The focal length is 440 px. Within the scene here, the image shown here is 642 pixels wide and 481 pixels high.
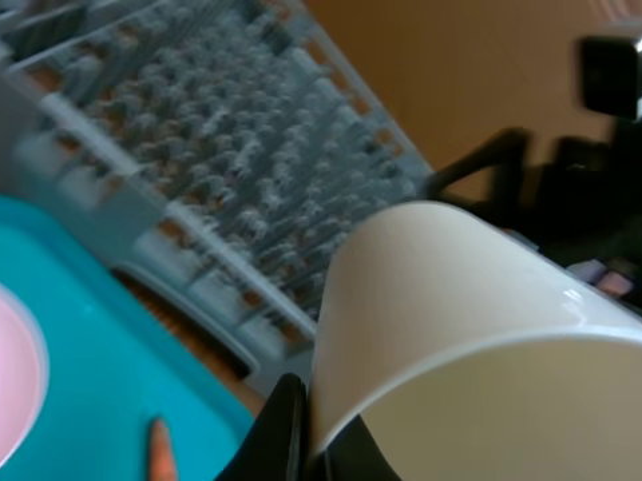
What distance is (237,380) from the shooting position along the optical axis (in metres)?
0.393

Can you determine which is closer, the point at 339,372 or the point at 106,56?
the point at 339,372

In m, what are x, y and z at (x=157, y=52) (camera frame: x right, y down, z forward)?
(-0.177, -0.203, 0.463)

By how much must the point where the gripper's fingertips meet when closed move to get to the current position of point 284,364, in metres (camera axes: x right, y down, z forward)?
(-0.028, 0.071, 0.274)

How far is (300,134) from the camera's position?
0.633 m

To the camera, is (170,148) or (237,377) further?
(170,148)

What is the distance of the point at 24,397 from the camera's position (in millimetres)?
231

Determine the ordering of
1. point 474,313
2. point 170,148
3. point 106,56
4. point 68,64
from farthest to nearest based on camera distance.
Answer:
1. point 170,148
2. point 106,56
3. point 68,64
4. point 474,313

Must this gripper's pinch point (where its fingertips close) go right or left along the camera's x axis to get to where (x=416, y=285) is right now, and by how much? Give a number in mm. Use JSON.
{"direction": "right", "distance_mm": 23}

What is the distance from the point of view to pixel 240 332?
1.166ft

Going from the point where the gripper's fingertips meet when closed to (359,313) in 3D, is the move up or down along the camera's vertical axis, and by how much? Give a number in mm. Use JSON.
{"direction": "up", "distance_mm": 19}

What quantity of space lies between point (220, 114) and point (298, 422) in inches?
19.42

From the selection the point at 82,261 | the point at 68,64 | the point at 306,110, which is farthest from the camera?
the point at 306,110

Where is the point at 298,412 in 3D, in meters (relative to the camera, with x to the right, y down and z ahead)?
(-0.004, 0.030, 0.076)

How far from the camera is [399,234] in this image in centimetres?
12.0

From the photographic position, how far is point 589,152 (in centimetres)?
25.5

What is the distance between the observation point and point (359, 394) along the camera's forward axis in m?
0.067

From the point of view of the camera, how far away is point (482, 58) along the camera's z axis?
726 millimetres

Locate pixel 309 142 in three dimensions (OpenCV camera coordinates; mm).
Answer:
(-17, -145, 643)

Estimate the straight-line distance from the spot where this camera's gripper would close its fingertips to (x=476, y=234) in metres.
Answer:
0.058

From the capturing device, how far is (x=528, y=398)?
12.0 cm

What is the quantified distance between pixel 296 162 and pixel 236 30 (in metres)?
0.211

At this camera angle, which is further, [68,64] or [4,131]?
[68,64]

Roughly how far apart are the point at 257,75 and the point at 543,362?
1.888ft

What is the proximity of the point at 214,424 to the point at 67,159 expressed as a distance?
0.231 meters

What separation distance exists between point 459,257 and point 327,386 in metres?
0.043

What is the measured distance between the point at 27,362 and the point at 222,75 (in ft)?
1.380
